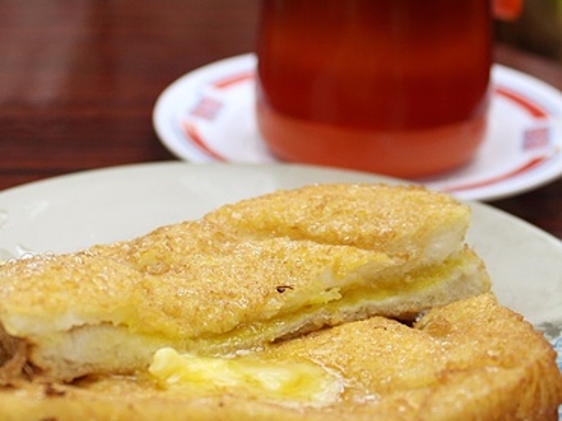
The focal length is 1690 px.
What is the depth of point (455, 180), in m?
0.485
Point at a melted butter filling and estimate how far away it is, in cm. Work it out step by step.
Pixel: (246, 377)
Edges: (150, 367), (341, 388)
Span in pixels = √((341 − 150)² + (388 − 367)²) = 192 px
Actual span ≈ 4.0 cm
Depth = focal length × actual span ÷ span in pixels = 1690 × 4.0 ÷ 192 = 35.2 cm
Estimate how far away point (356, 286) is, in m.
0.381
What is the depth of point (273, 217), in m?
0.400
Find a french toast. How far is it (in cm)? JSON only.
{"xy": [223, 279], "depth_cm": 36.9}
